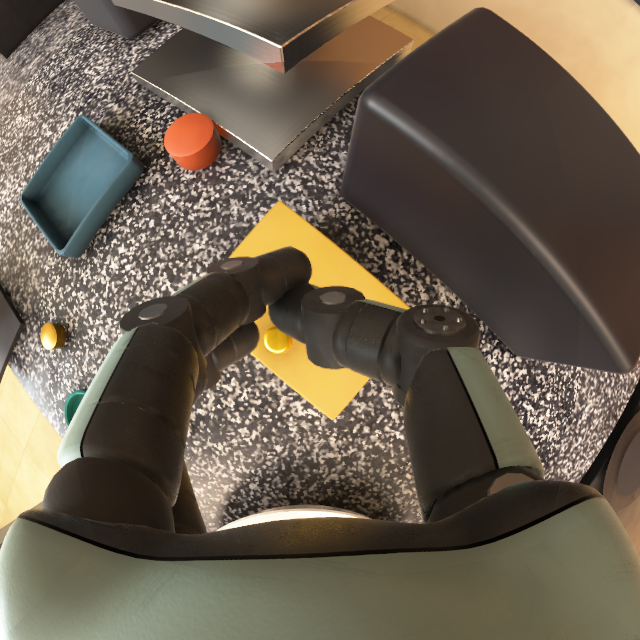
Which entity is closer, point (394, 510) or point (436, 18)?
point (394, 510)

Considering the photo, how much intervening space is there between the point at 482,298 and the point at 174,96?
39.3 cm

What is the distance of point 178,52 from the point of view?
0.292 metres

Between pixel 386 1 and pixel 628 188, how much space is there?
0.826ft

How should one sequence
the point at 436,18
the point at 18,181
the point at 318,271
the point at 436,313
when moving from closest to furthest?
the point at 436,313 < the point at 318,271 < the point at 18,181 < the point at 436,18

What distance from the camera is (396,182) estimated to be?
214 millimetres

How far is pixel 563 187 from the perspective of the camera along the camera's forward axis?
0.155 meters

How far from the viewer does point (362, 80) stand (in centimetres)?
29.8

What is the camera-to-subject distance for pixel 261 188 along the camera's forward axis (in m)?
0.322

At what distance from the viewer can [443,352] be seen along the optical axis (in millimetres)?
84

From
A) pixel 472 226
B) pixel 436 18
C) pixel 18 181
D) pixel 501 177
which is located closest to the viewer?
pixel 501 177

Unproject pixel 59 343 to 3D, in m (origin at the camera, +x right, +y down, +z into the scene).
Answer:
(-0.310, 0.028, 0.306)

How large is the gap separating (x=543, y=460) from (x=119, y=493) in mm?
454

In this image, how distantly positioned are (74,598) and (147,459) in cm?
3.0

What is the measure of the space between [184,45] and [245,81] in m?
0.124

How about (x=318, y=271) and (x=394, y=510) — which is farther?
(x=394, y=510)

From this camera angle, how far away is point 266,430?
321 millimetres

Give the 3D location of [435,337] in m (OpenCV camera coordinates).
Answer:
(0.033, 0.005, 0.090)

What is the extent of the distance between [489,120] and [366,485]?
0.346 meters

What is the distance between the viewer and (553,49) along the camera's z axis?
2.831 feet

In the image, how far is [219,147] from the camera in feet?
1.033

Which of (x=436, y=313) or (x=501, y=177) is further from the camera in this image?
(x=501, y=177)

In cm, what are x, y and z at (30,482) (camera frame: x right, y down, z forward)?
(-167.0, 93.7, 121.0)
